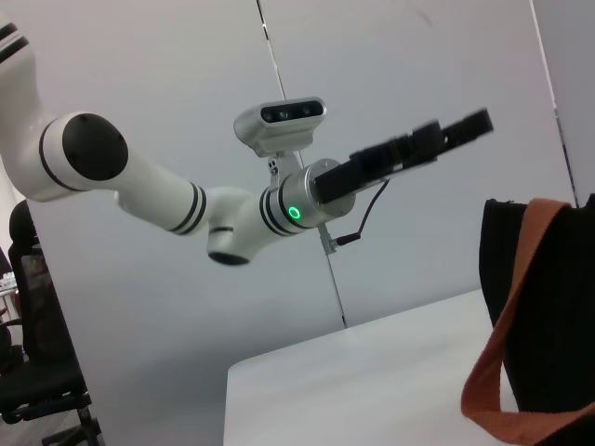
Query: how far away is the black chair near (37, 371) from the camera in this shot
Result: 2090 millimeters
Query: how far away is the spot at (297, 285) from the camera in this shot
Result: 865 millimeters
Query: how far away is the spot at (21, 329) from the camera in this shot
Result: 2092 millimeters
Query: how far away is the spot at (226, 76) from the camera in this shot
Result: 827 millimeters
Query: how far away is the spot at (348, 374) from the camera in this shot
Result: 662 millimeters
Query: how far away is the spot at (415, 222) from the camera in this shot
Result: 876 millimeters
